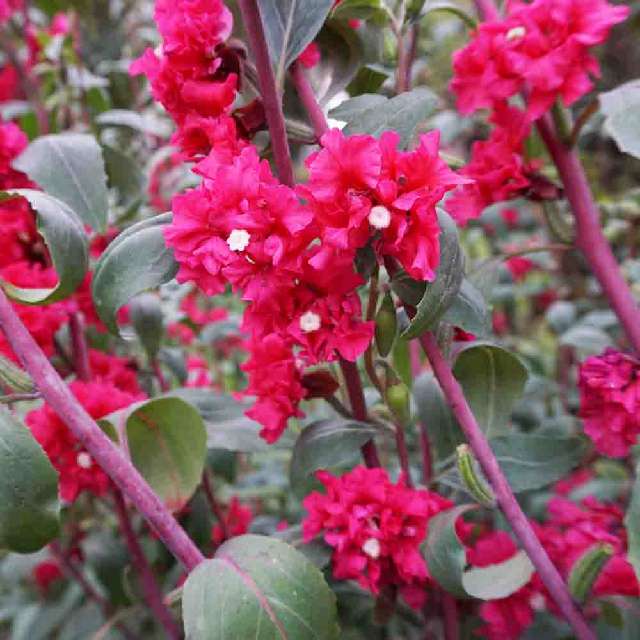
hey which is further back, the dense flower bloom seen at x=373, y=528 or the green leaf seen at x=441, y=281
the dense flower bloom
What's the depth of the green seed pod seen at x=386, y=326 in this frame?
24.8 cm
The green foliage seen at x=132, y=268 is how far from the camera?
25.0 cm
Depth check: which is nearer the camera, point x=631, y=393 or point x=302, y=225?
point x=302, y=225
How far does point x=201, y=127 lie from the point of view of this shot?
24.3 cm
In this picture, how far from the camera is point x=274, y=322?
24.0 cm
